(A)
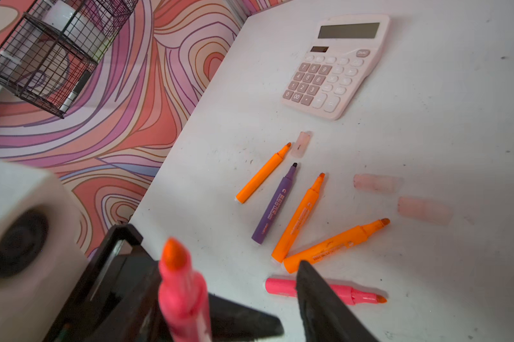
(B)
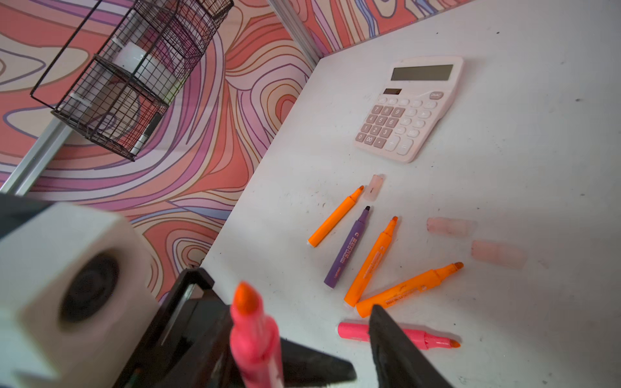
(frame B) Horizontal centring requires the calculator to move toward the left.
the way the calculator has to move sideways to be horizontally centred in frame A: left.
